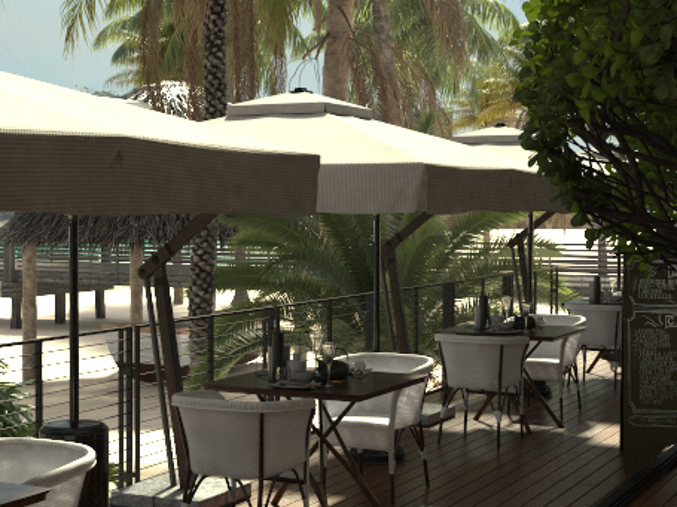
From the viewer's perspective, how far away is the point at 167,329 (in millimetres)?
7490

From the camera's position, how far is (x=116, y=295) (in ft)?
201

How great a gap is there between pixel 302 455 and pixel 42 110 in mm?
3322

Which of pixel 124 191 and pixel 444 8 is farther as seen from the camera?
pixel 444 8

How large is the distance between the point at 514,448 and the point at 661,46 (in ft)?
26.3

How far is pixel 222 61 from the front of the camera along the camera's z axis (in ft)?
55.2

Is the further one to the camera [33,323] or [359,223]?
[33,323]

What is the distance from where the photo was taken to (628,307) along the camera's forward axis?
8735 millimetres

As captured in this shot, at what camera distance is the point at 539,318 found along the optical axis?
33.8 ft

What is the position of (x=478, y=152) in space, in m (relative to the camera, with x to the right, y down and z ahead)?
(0.76, -0.55, 7.21)

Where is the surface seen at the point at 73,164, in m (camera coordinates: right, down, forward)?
(-0.68, -0.23, 3.36)

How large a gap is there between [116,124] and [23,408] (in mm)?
10358

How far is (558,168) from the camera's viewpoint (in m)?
1.81

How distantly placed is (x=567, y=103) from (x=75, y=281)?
170 inches

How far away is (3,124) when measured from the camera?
316 cm

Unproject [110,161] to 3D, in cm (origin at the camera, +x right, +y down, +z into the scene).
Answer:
(-61, -25, 350)

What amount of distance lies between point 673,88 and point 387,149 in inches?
174

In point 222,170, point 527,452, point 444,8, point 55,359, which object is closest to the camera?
point 222,170

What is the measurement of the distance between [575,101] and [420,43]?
51582 millimetres

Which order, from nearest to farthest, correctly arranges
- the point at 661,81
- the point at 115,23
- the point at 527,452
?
1. the point at 661,81
2. the point at 527,452
3. the point at 115,23

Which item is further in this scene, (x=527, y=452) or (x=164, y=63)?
(x=164, y=63)

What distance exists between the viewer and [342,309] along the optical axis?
684 inches

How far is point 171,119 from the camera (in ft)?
14.3
